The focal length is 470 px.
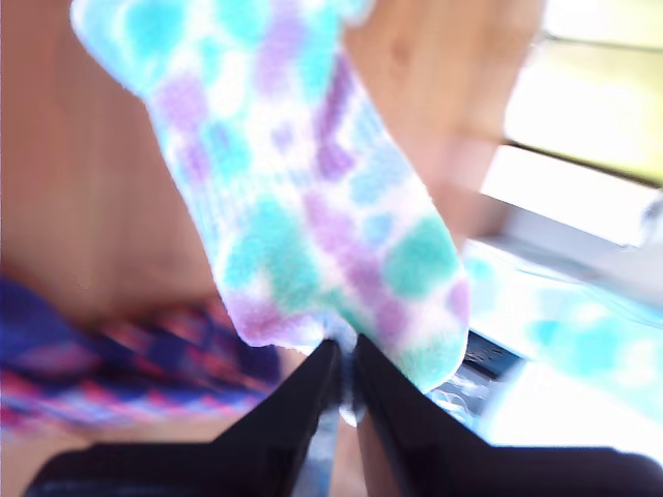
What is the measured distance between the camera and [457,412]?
0.531 meters

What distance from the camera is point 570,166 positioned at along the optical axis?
1.468 feet

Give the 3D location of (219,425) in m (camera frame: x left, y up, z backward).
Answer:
(0.080, -0.117, -0.316)

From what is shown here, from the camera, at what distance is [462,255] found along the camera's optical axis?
525mm

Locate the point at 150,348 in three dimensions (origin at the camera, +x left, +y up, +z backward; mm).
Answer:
(85, -44, -214)

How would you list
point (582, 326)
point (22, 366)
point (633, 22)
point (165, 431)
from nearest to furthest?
point (22, 366) < point (165, 431) < point (633, 22) < point (582, 326)

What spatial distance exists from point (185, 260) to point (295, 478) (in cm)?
18.3

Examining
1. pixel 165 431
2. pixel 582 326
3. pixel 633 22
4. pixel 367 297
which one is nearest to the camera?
pixel 367 297

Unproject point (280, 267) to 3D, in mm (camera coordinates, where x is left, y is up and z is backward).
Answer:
(17, -5, -133)

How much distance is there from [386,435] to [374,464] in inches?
0.68

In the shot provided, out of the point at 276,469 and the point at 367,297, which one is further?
the point at 367,297

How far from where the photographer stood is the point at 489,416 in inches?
21.36

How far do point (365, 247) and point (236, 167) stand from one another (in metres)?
0.047

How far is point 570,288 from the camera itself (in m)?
0.459

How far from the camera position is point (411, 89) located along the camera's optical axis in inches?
12.88

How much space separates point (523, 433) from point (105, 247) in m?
0.597

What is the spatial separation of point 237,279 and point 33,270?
0.104 m

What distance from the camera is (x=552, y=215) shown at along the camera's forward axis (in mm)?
470

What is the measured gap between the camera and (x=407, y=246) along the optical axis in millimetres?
134

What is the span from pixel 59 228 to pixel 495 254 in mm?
426

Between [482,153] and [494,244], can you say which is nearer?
[482,153]

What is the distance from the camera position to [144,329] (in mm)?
219

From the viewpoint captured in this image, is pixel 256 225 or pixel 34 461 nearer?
pixel 256 225
